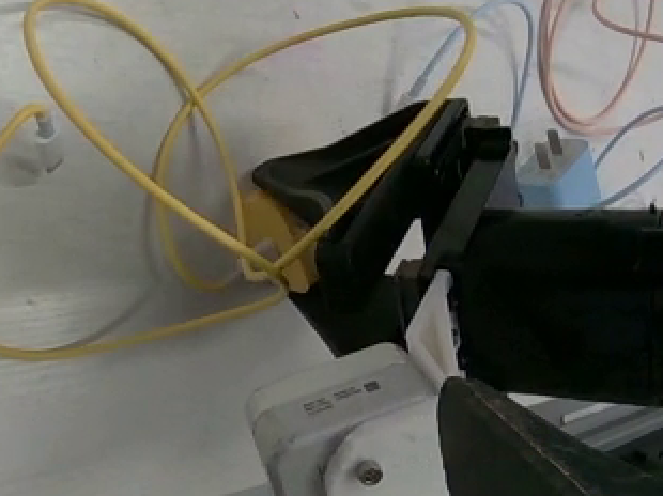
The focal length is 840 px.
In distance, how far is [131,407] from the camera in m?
0.311

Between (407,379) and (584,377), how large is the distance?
0.065 m

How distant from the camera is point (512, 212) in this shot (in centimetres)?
25.4

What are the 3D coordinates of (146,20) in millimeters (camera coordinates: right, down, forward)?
(-64, -79, 290)

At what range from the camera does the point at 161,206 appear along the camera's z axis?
1.006 feet

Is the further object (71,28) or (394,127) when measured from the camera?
(394,127)

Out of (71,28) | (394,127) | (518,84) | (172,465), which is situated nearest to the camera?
(71,28)

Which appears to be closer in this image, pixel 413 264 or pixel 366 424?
pixel 366 424

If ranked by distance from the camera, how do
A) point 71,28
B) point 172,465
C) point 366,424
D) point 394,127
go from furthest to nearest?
point 172,465
point 394,127
point 71,28
point 366,424

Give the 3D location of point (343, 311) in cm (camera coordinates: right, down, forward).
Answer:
(0.3, 1.8, 23.3)

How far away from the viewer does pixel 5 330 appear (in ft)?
0.884

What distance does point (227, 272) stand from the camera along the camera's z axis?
33.4cm

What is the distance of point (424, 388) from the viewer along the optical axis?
0.653ft

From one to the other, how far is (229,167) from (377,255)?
0.343ft

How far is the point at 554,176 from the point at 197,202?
216 millimetres

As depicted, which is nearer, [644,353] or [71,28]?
[644,353]

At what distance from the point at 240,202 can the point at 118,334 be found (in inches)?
2.80

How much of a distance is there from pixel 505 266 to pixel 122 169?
12.9cm

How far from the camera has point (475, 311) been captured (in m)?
0.245

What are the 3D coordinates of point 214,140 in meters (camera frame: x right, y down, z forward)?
(-0.045, -0.041, 0.319)

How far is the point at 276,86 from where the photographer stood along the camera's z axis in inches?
13.30

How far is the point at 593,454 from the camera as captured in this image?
10.7 centimetres

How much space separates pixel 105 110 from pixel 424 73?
0.157 m
